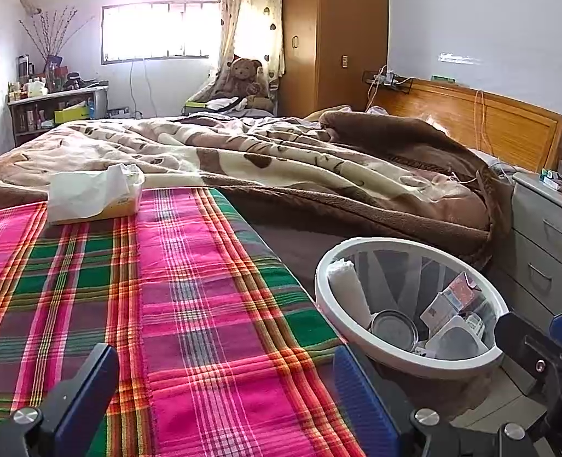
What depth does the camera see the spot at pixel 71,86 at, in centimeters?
205.7 cm

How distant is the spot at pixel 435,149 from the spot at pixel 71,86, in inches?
97.1 in

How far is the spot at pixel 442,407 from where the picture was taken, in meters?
0.271 m

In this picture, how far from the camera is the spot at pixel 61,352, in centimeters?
21.5 cm

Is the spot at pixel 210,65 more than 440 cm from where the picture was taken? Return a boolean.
false

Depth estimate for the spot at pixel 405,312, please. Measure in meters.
0.475 m

